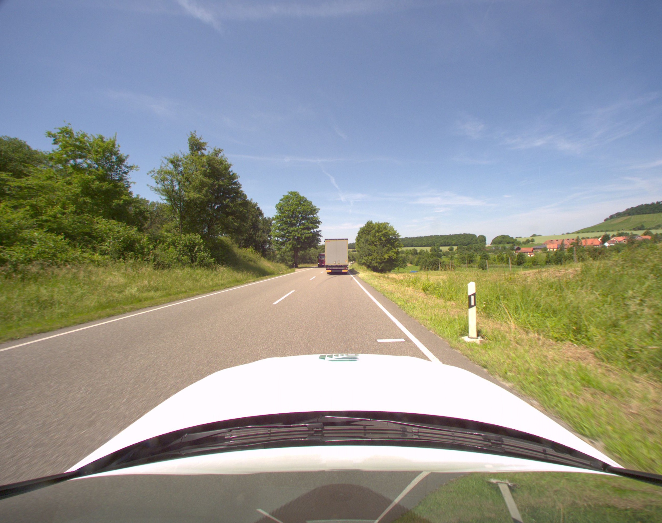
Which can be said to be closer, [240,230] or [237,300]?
[237,300]

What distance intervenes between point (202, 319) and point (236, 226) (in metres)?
22.5

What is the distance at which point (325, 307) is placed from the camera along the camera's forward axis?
318 inches

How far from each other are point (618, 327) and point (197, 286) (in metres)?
17.3

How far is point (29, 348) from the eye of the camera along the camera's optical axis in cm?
446

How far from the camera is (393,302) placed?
29.2 feet

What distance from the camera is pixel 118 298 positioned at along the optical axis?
32.4ft

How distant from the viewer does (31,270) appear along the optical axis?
33.2 feet

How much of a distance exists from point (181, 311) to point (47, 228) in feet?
43.5

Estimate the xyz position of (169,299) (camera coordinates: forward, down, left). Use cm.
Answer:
(991, 158, 664)

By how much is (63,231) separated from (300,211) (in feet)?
150

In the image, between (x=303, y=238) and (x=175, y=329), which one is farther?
(x=303, y=238)

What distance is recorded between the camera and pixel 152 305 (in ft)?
29.1

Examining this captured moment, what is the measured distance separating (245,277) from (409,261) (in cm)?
1618

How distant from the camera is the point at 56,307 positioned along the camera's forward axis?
8335mm

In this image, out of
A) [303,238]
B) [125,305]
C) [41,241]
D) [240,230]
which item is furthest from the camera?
[303,238]

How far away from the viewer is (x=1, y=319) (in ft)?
20.8

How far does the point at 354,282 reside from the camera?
17173 millimetres

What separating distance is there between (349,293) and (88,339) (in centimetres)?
865

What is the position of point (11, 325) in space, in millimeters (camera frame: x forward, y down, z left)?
(6443, 1670, 8432)

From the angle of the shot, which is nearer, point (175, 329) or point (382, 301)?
point (175, 329)

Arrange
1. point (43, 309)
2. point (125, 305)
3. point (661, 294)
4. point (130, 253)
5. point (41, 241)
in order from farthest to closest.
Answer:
point (130, 253) → point (41, 241) → point (125, 305) → point (43, 309) → point (661, 294)

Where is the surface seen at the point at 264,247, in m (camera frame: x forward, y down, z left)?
(68.85, -3.53, 19.72)
